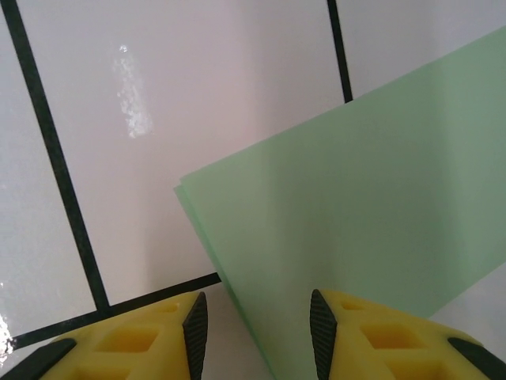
Gripper pointing at the green paper located at x=375, y=201 with under 0.03 m of offset from its axis? Answer yes or no.
no
How far forward, along the gripper's axis, is the green paper located at x=375, y=201 from the tips of the jaws (meters)?
0.041 m
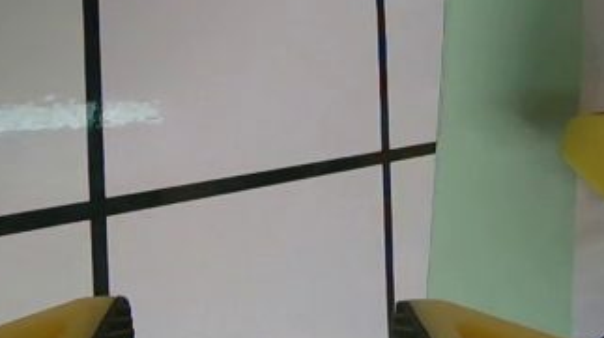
How far forward, along the gripper's axis, is the green paper located at x=503, y=219 from the tips of the jaws (meters)?
0.150 m
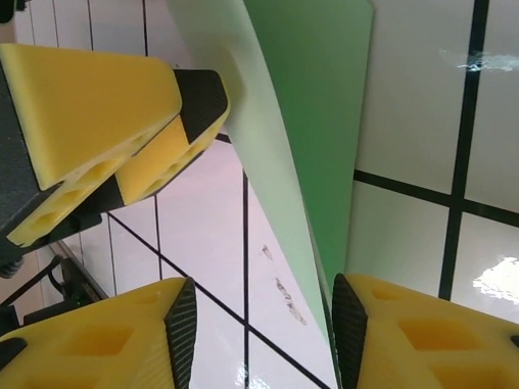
How far forward, along the gripper's axis, is the green paper located at x=310, y=13 from the tips of the jaws (meters)?
0.089 m
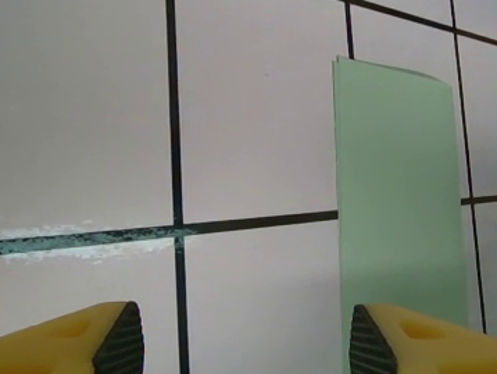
How far forward, along the gripper's axis, is the green paper located at x=403, y=256 from the tips of the jaws (meters)?
0.141 m
